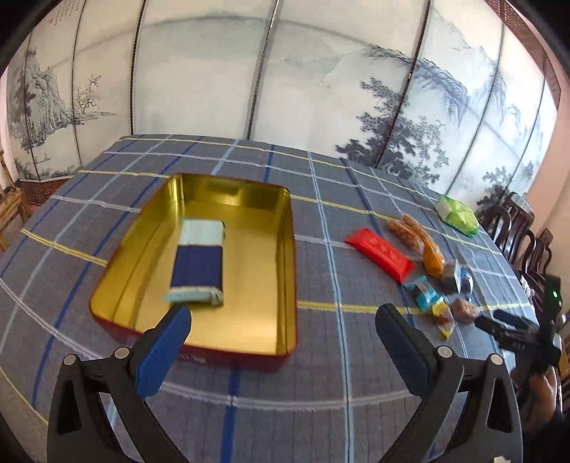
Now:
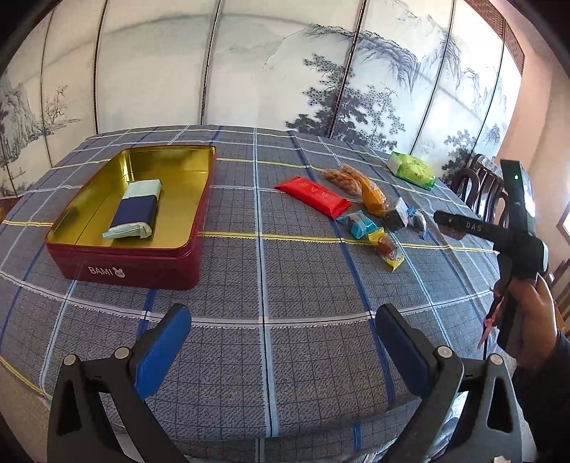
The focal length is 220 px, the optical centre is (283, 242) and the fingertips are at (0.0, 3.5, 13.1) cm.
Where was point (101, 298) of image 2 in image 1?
[172, 377]
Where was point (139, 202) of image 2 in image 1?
[202, 254]
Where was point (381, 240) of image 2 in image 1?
[442, 313]
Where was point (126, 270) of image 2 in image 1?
[208, 358]
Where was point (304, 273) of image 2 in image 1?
[379, 350]
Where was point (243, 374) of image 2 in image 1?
[330, 450]
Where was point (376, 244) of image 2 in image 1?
[437, 316]
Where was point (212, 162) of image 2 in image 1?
[287, 209]
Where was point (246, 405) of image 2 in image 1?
out of view
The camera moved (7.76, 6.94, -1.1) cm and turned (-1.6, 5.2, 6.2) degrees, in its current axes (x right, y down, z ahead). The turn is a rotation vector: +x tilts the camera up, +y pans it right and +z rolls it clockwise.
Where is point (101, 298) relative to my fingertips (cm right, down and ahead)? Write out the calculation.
Match in image 1: (172, 377)
Lens distortion: too large to triangulate
Depth: about 15.1 cm
Right of the camera: about -17.4 cm
Down from the camera: about 5.4 cm
From the fingertips = (right, down, depth) - fingertips = (-17.4, 5.4, 15.1) - (0.0, 3.5, 13.1) = (-17.4, 1.9, 2.0) cm
Between the fingers? no
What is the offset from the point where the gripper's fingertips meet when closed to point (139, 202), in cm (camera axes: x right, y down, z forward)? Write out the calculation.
Match in image 1: (202, 254)
Lens distortion: too large to triangulate
Depth: about 23.7 cm
Right of the camera: about -18.7 cm
Down from the camera: about -5.2 cm
From the fingertips = (right, down, depth) - fingertips = (-18.7, -5.2, 23.7) - (0.0, 3.5, 13.1) = (-18.7, -8.7, 10.6) cm
Between the fingers? no
